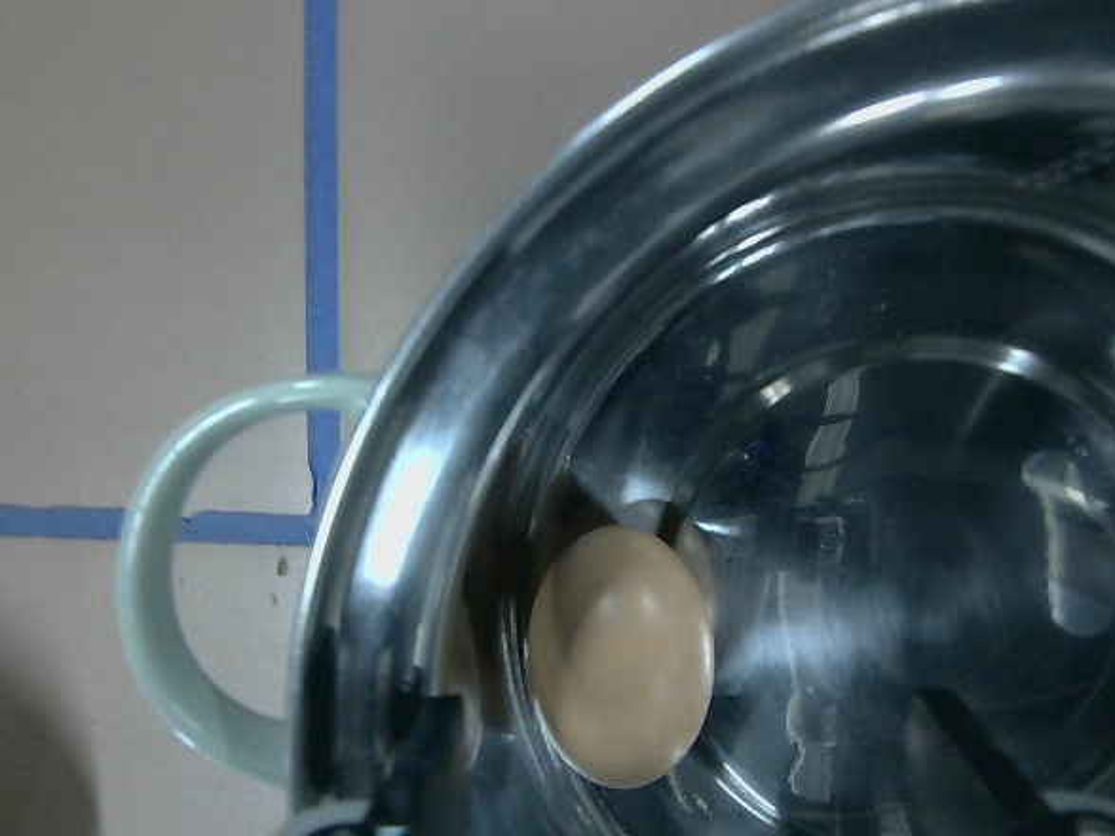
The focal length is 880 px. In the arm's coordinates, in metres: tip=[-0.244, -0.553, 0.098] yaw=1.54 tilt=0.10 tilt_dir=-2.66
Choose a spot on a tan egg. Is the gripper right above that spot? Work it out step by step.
Tan egg: at (618, 629)
Where the gripper would land: (678, 674)
Error right in the image ~ -0.012 m
Error up in the image ~ 0.012 m
Image right, in the arm's axes = (cos(yaw), sin(yaw)) = (cos(1.54), sin(1.54)) = (0.031, 1.000)
Image up, in the arm's axes = (-sin(yaw), cos(yaw)) = (-1.000, 0.031)
Move = error right * image right + error up * image up = -0.012 * (0.031, 1.000) + 0.012 * (-1.000, 0.031) = (-0.012, -0.012) m
New position = tip + move = (-0.244, -0.553) + (-0.012, -0.012) = (-0.256, -0.565) m
Length of the move = sqrt((-0.012)**2 + (-0.012)**2) = 0.017 m
Lined up (within 0.02 m)? 0.017 < 0.02, so yes
